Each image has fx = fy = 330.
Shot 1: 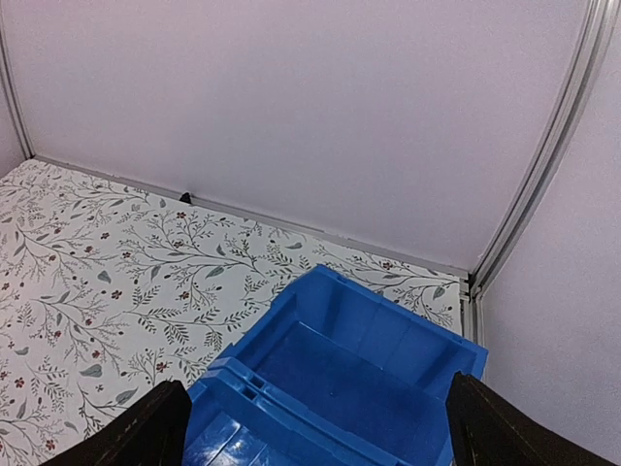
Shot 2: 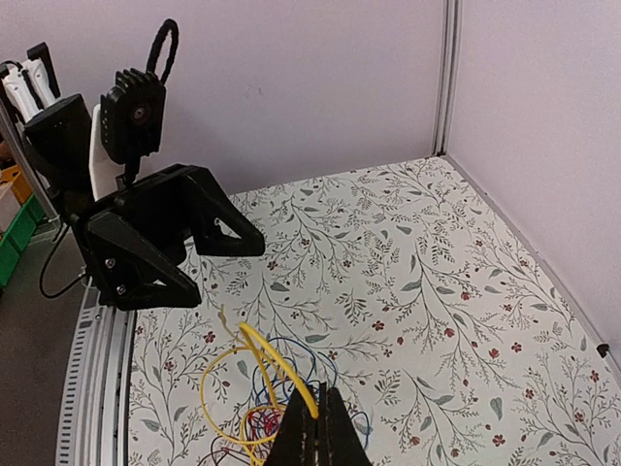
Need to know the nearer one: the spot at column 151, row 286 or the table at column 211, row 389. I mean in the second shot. The spot at column 151, row 286, by the look of it.
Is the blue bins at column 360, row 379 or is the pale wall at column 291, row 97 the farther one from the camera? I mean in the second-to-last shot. The pale wall sits farther back.
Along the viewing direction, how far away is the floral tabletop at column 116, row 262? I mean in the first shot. The floral tabletop at column 116, row 262 sits about 46.5 centimeters away.
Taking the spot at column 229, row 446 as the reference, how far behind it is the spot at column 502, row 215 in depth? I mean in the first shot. 16.4 centimeters more distance.
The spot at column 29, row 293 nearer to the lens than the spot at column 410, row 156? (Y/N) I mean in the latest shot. Y
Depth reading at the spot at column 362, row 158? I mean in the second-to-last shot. I'd say 47.7 centimeters.
